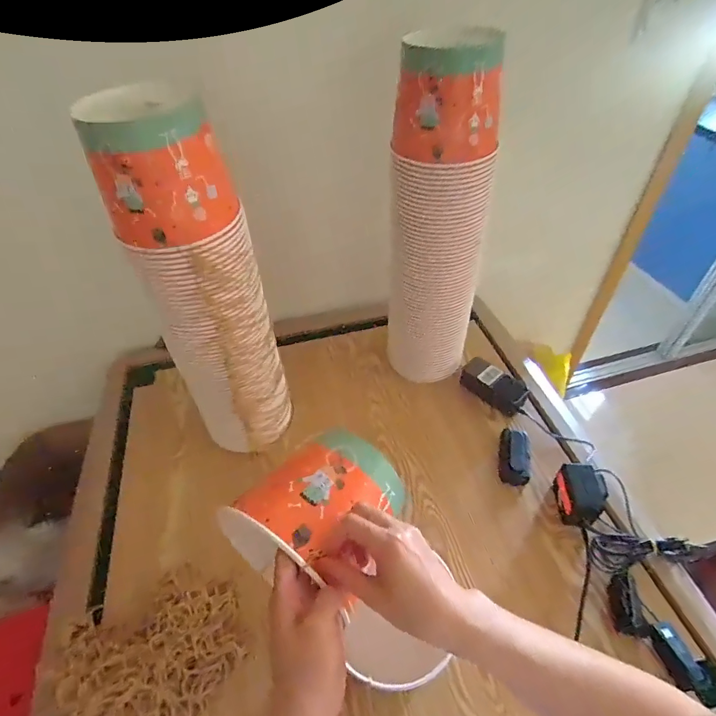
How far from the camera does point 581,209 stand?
142.7 cm

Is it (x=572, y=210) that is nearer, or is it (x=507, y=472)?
(x=507, y=472)

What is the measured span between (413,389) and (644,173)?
946 mm

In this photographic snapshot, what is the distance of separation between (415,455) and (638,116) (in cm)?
112.5

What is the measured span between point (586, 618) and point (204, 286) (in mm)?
689

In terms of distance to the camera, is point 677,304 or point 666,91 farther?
point 677,304

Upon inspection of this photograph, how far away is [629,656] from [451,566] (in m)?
0.248

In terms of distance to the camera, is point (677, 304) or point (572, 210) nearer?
point (572, 210)

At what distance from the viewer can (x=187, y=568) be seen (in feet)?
2.155

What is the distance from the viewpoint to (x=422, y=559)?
33.7cm

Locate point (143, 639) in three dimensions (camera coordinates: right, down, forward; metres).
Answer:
(-0.285, 0.373, 0.568)

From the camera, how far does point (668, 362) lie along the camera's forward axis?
221.5 cm

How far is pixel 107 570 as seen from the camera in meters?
0.667

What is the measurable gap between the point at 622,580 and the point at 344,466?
0.503 m

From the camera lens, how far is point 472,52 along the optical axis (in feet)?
1.718

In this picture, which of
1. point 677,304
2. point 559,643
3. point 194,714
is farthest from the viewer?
point 677,304

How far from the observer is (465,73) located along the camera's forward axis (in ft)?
1.756

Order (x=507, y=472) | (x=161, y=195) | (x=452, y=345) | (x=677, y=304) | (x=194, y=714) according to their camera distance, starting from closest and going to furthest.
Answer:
1. (x=161, y=195)
2. (x=194, y=714)
3. (x=507, y=472)
4. (x=452, y=345)
5. (x=677, y=304)

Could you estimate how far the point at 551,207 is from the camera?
153.1 cm

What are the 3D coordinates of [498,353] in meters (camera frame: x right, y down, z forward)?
(0.323, -0.009, 0.988)

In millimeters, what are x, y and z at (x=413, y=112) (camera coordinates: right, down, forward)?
(74, -329, 574)

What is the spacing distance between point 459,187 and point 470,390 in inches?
16.29

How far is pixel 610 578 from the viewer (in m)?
0.634
